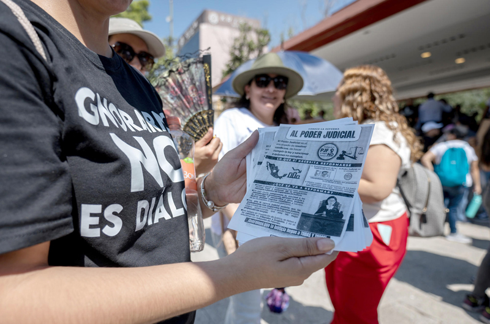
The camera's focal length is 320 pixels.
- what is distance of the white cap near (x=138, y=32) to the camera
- roughly 47.4 in
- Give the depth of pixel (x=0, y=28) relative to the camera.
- roughly 16.7 in
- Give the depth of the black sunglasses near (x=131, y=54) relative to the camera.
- roughly 49.3 in
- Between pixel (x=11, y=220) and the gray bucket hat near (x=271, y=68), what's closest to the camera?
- pixel (x=11, y=220)
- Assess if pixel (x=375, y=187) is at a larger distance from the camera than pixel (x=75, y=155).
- yes
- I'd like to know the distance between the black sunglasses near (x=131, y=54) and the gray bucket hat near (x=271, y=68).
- roughly 21.6 in
